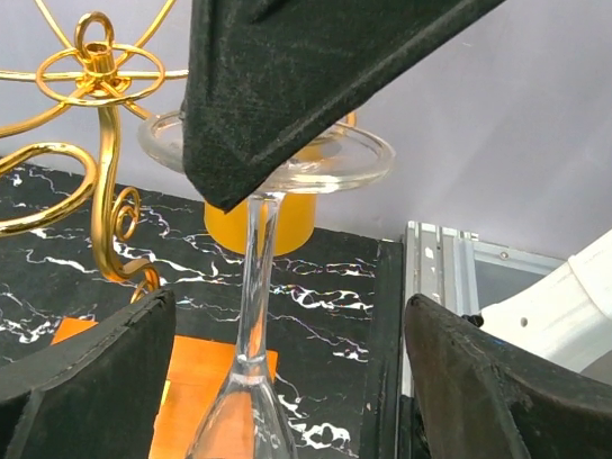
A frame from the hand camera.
Looking at point (197, 93) and point (389, 405), the camera sits closer to point (197, 93).
The Euclidean distance from point (197, 277) to point (272, 340) measures 0.116 m.
Along the camera's viewing axis, point (583, 52) is 0.484 m out.
Straight-line distance, point (323, 52) to point (232, 331): 0.450 m.
In terms of distance to the camera, between point (323, 52) and point (232, 331) the larger belongs to point (232, 331).
As the crow flies, point (583, 52) to point (197, 93) is 0.512 m.
Point (197, 277) is at a depth of 0.550 m.
The distance between the lens and point (272, 340) is 0.507 m.
